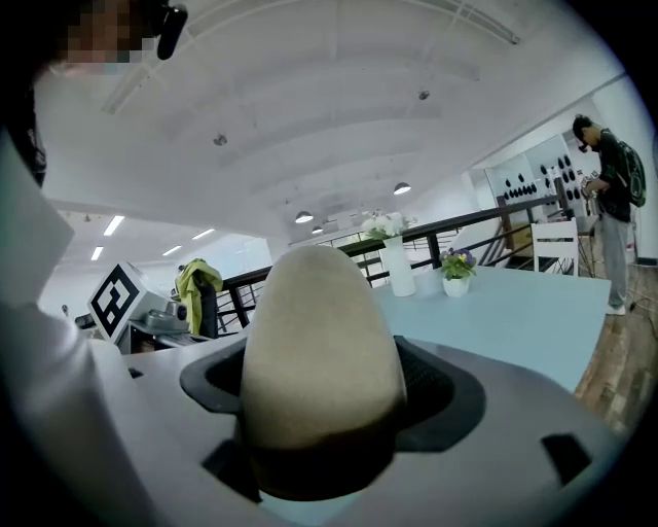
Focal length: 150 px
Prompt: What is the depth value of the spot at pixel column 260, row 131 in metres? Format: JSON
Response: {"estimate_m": 2.21}

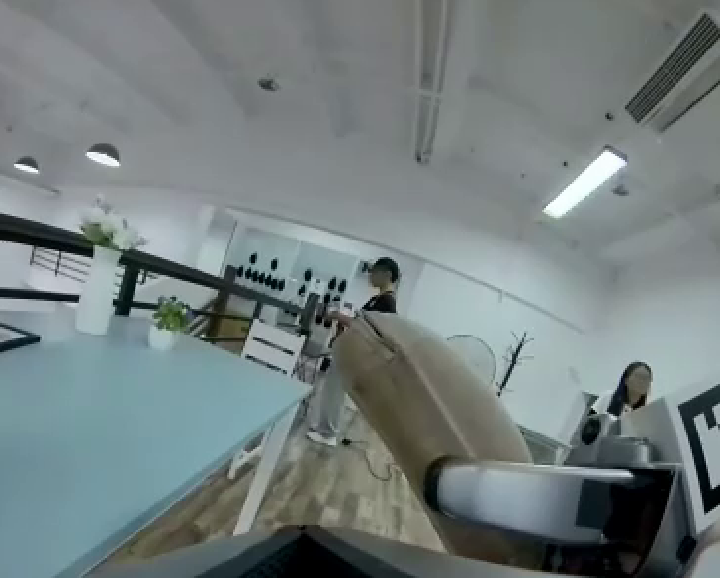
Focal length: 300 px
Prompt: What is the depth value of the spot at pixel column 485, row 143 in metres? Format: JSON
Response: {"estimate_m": 3.37}

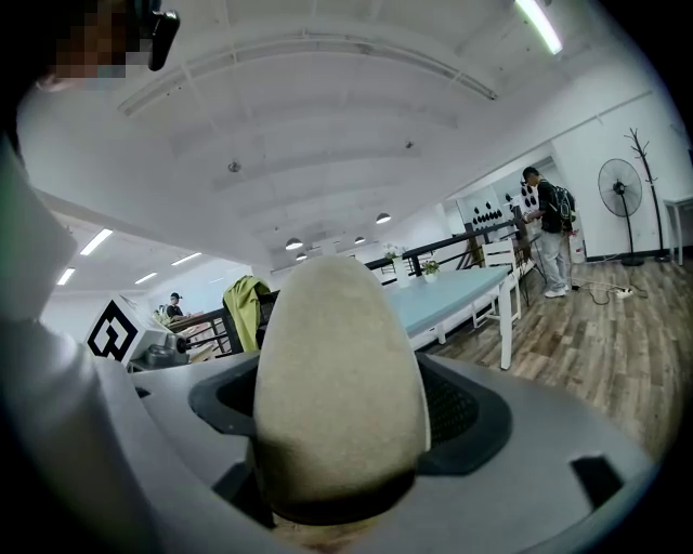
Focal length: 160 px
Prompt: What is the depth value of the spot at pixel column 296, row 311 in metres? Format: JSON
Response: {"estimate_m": 0.09}

